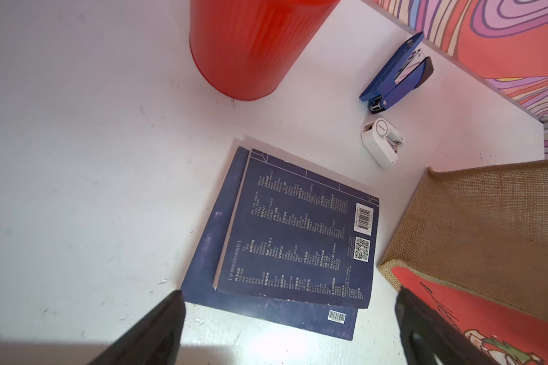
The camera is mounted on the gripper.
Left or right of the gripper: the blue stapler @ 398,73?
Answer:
right
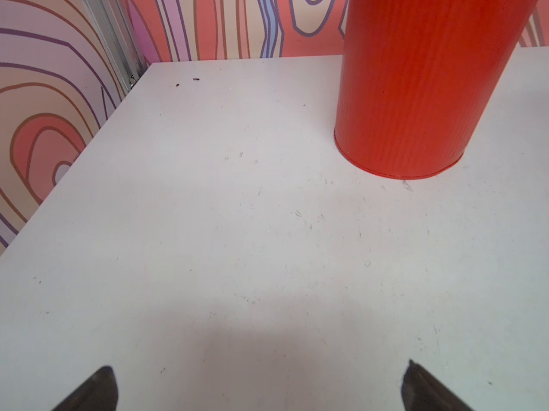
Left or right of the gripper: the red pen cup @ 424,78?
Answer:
right
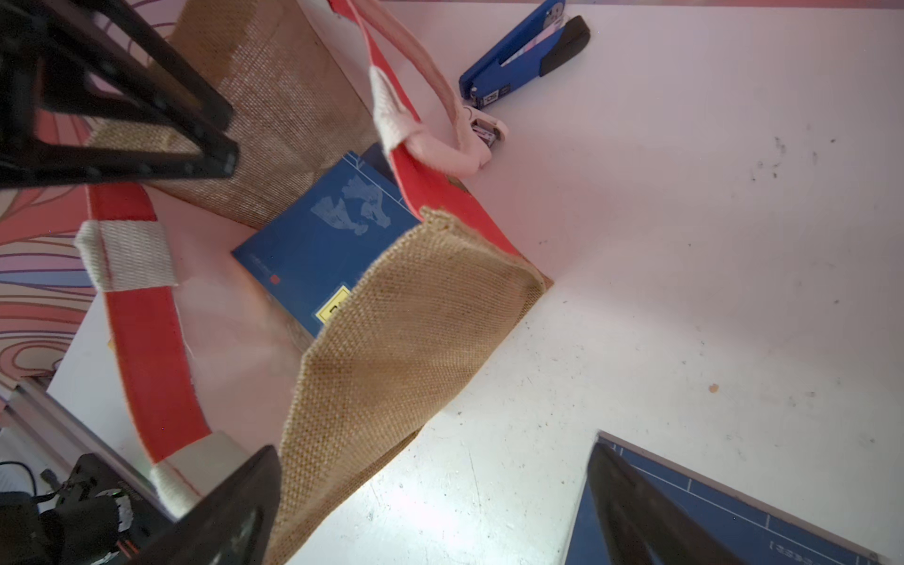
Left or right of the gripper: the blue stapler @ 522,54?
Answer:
right
